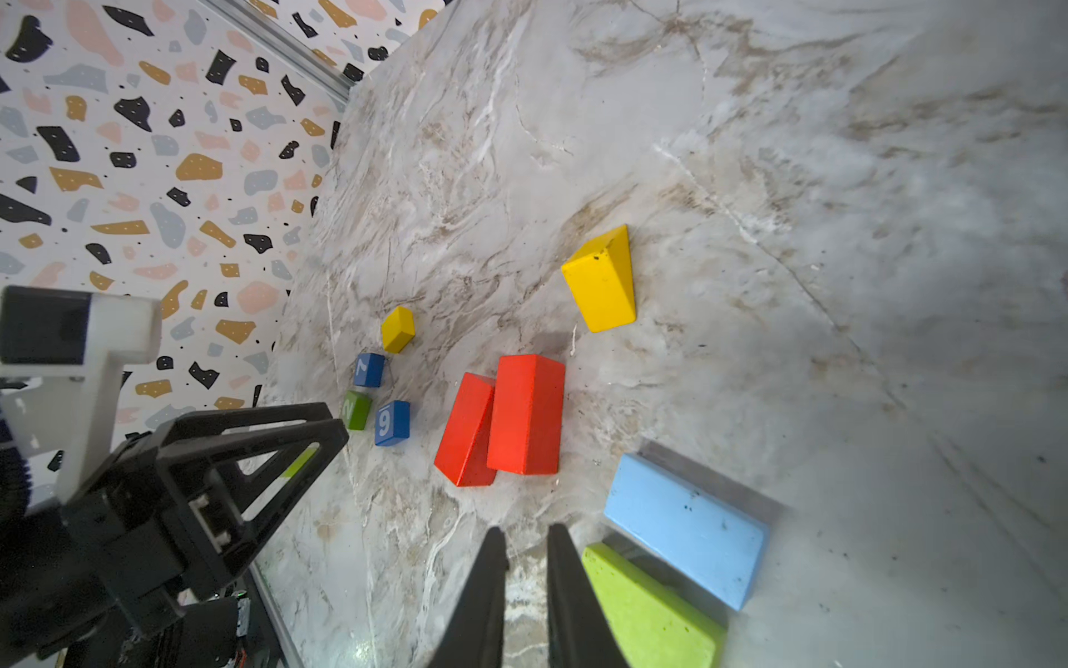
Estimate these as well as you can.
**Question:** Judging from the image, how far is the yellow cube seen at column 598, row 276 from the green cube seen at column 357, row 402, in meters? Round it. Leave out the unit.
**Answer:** 0.28

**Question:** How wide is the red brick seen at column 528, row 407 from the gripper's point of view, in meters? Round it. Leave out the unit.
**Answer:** 0.04

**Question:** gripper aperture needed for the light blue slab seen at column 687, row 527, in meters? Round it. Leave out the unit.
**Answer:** 0.03

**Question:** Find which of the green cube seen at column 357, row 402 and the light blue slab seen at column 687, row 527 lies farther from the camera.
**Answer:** green cube

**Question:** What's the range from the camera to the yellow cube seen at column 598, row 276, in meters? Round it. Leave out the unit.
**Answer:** 0.20

